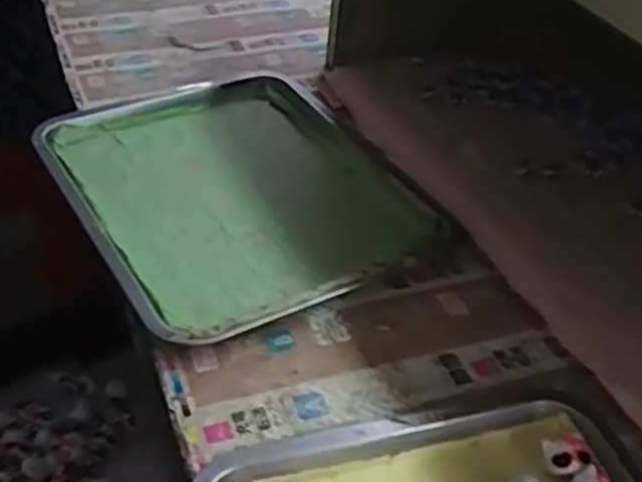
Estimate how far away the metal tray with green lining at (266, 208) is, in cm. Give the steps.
Edge pixels: (114, 277), (361, 140)
Real size ≈ 23.4 cm
Size in pixels = √((361 - 114)² + (277 - 140)²) = 282 px
Focal length ≈ 790 px
Distance = focal length × real size / size in pixels = 790 × 23.4 / 282 = 65.6 cm
